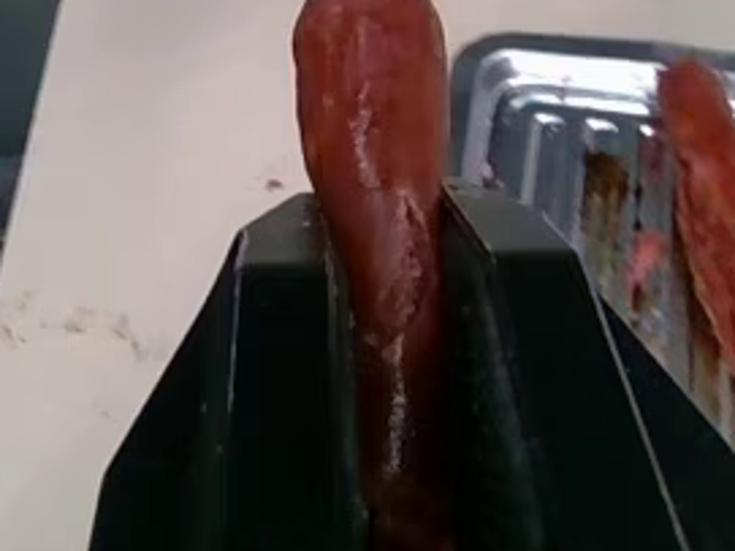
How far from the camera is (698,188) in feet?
0.771

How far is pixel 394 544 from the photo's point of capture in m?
0.079

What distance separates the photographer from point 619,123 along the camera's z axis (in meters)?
0.259

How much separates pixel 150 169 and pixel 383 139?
18.9cm

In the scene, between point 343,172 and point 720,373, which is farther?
point 720,373

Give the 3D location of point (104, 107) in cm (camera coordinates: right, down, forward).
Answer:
(-6.9, -4.4, 27.8)

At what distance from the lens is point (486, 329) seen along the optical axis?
7.2 cm

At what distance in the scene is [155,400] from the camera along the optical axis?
6.9 centimetres

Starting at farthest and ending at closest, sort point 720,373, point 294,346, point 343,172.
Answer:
point 720,373, point 343,172, point 294,346

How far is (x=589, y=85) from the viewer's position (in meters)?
0.266

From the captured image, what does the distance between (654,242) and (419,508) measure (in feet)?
0.569

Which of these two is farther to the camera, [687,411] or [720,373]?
[720,373]

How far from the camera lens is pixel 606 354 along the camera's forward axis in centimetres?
6.9

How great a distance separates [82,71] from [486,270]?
231mm

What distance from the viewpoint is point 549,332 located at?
2.76 inches

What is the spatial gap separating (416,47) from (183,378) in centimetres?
3.9

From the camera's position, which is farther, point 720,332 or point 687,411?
point 720,332

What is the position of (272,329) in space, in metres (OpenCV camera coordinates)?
(-0.006, 0.003, 0.068)

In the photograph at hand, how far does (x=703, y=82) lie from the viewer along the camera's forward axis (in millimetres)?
250

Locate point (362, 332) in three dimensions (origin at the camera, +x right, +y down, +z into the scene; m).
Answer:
(0.000, 0.004, 0.081)

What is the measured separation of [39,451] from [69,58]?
0.112m

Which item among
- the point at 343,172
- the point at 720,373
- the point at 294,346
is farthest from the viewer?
the point at 720,373
